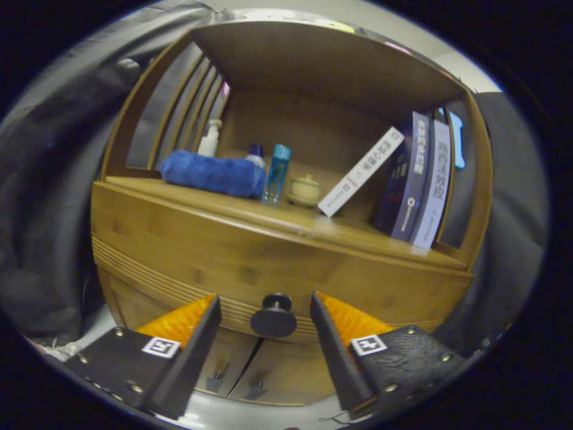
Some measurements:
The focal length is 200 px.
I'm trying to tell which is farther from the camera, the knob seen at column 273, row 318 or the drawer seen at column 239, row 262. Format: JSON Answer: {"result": "drawer"}
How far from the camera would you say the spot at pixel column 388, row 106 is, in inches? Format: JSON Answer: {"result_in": 15.8}
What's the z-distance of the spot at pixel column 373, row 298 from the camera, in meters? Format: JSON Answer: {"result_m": 0.162}
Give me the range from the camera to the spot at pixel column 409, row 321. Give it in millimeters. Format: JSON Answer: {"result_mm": 168}
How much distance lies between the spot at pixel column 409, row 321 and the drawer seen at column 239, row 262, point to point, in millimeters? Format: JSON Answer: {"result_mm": 218}
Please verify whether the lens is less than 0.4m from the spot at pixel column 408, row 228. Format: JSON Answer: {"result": true}
